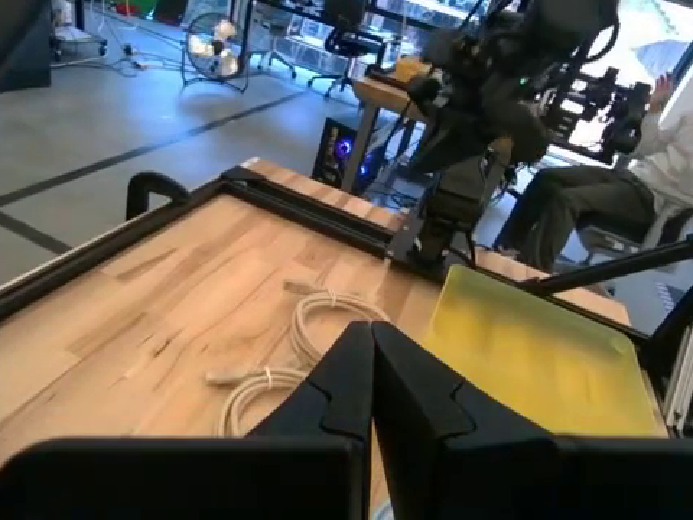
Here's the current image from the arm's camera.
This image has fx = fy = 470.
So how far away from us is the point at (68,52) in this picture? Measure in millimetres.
3772 millimetres

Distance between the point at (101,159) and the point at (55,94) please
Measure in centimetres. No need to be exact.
107 centimetres

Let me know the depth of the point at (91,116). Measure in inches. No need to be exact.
120 inches

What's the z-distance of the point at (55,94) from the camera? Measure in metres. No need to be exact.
3.17 metres

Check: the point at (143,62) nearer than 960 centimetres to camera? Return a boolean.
true

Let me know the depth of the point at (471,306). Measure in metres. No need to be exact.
0.68 metres

